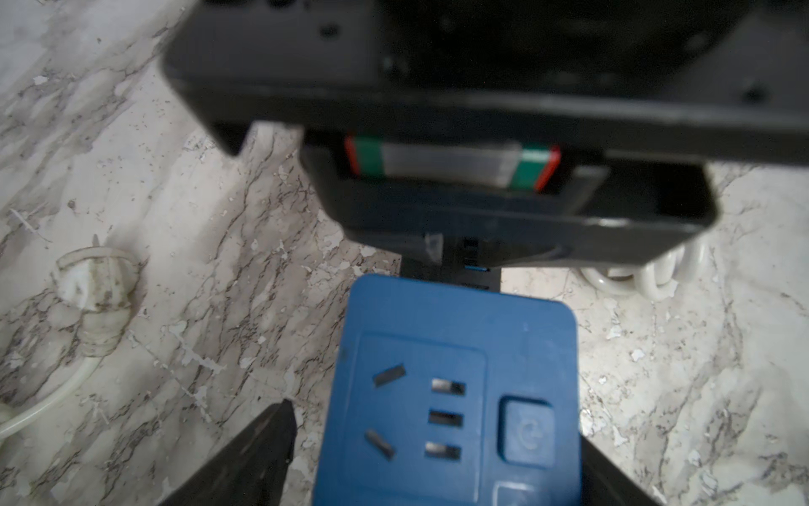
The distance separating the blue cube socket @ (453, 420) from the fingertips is 3.5 cm.
